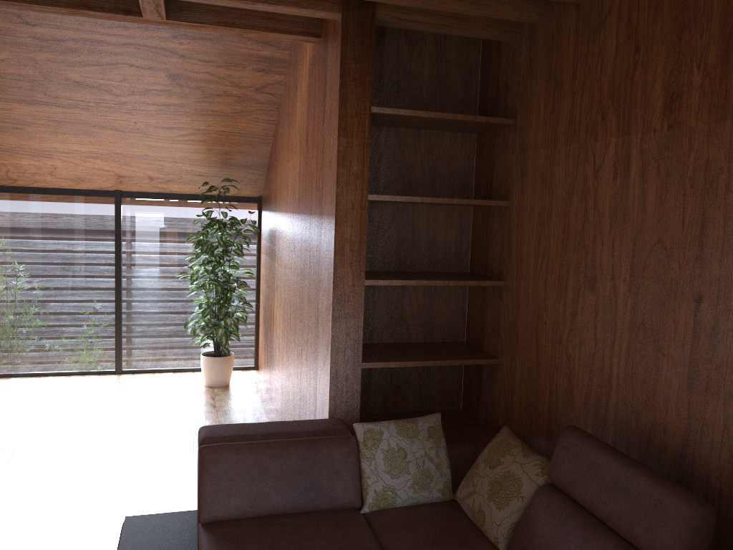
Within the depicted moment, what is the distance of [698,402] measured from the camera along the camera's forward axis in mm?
1876

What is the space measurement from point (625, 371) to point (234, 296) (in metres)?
4.07

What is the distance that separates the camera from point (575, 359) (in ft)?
8.12

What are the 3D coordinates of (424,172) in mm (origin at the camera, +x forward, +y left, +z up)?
(3293, -249, 548)

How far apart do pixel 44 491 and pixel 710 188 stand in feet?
10.7

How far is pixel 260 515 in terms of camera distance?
237 cm

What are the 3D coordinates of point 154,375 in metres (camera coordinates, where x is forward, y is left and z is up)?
(5.43, 1.90, -0.83)

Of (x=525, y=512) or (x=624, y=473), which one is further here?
(x=525, y=512)

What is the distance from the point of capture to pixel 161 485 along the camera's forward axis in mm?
3311

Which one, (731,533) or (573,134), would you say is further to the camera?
(573,134)

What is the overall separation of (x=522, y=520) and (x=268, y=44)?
10.4 ft

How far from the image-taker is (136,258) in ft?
17.7

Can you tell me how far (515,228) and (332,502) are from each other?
4.76 feet

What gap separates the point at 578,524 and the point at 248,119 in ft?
11.9

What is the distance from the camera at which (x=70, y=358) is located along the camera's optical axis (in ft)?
17.5

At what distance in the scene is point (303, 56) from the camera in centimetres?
359

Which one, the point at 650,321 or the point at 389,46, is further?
the point at 389,46

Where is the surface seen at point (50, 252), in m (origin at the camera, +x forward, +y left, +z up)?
(5.20, 2.67, 0.21)

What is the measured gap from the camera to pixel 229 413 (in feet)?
14.8

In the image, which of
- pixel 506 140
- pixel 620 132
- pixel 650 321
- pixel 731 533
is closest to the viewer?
pixel 731 533

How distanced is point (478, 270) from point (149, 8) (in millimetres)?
1963

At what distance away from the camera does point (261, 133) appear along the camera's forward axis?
15.7 ft

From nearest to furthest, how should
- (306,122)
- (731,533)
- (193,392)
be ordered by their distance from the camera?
(731,533) → (306,122) → (193,392)
